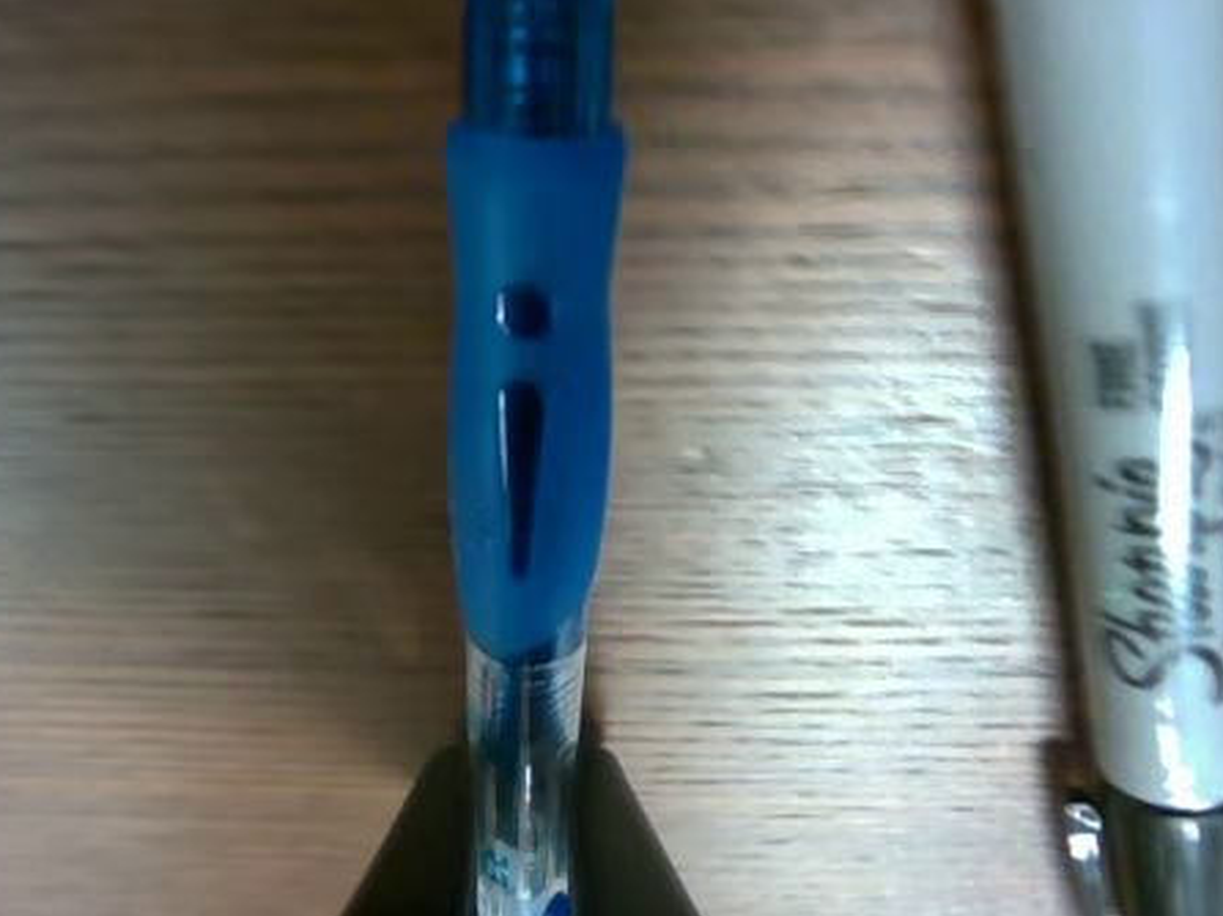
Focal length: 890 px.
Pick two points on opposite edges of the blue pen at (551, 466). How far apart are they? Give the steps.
Actual size ≈ 1.2 cm
Endpoints: (451, 466), (607, 466)
Size in the image = 607 - 451 = 156 px
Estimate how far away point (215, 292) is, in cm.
6.6
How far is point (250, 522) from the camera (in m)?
0.08
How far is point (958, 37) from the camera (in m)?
0.06
